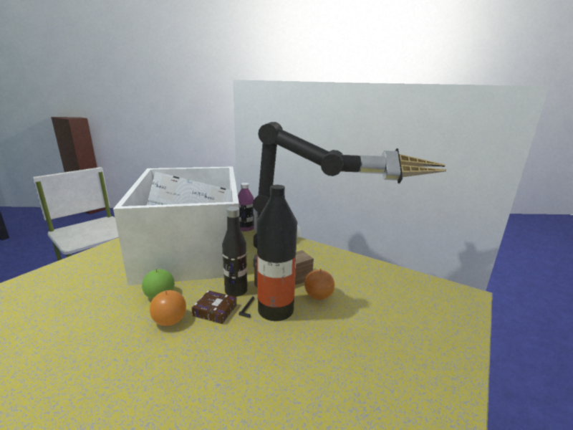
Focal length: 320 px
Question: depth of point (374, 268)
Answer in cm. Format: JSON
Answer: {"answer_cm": 96.7}

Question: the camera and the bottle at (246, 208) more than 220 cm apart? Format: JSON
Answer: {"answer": false}

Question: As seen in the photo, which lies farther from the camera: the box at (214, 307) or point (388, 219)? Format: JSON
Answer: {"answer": "point (388, 219)"}

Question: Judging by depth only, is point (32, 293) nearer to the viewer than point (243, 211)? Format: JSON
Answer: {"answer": true}

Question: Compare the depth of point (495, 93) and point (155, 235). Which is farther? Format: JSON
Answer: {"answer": "point (495, 93)"}

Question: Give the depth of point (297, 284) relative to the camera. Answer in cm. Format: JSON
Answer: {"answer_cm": 87.7}

